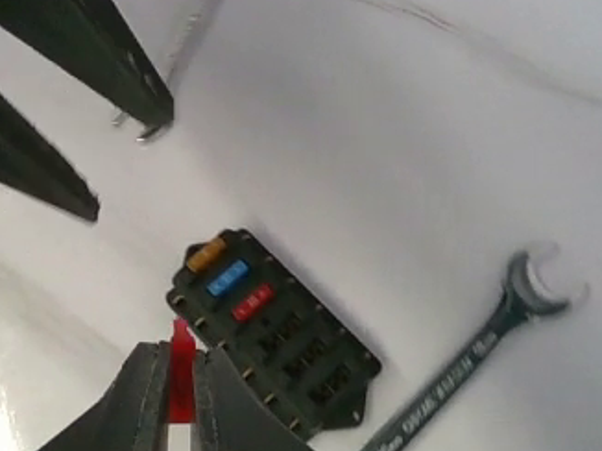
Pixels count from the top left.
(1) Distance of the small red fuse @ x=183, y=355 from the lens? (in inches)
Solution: 5.0 inches from the camera.
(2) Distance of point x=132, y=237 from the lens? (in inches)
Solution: 14.2 inches from the camera.
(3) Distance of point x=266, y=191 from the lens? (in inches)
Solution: 14.5 inches from the camera.
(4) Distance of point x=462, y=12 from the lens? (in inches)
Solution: 15.7 inches from the camera.
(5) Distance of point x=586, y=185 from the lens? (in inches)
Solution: 14.2 inches from the camera.
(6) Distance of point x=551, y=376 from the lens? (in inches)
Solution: 13.0 inches from the camera.
